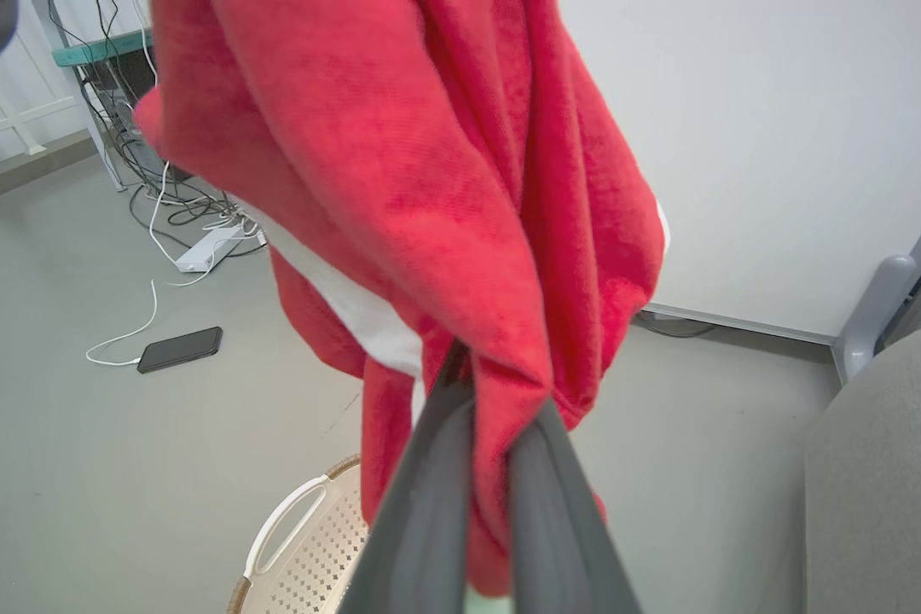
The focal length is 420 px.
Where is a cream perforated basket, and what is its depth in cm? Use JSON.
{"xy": [292, 545], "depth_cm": 42.7}
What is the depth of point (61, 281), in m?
1.127
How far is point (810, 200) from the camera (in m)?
0.533
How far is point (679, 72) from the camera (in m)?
0.503
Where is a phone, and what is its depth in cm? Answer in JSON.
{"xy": [179, 348], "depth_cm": 86.5}
